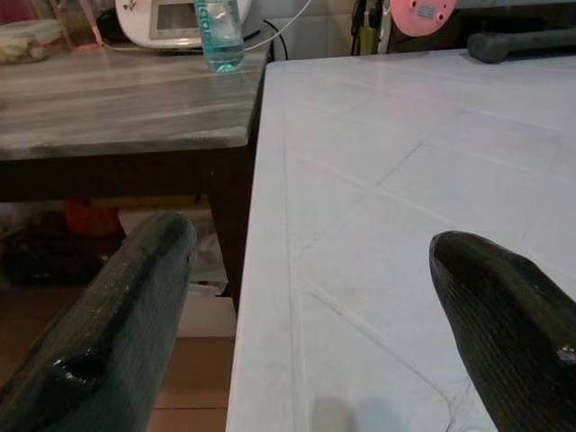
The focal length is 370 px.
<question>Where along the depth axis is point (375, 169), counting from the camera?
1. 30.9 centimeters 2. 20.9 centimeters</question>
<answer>1</answer>
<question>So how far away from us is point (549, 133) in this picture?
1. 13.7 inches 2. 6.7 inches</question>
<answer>1</answer>
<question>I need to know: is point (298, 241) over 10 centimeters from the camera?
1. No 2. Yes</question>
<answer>2</answer>
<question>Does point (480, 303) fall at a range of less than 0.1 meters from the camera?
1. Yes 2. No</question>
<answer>1</answer>
